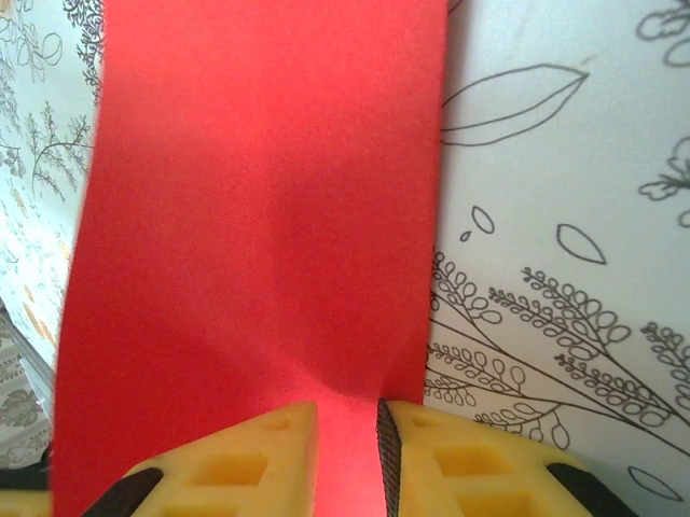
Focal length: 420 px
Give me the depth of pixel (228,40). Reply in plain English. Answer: It's roughly 3.2 inches from the lens.
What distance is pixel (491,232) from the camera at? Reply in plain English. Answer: That's 2.4 inches.
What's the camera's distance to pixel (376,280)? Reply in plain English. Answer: Pixel (376,280) sits about 3.1 inches away.
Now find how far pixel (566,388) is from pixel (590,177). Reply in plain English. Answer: That's roughly 1.3 inches.
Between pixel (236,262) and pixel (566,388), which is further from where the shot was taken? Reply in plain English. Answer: The more distant is pixel (236,262).
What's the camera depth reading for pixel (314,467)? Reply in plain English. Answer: Depth: 3.3 inches.
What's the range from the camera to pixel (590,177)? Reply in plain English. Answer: Somewhere near 2.0 inches.
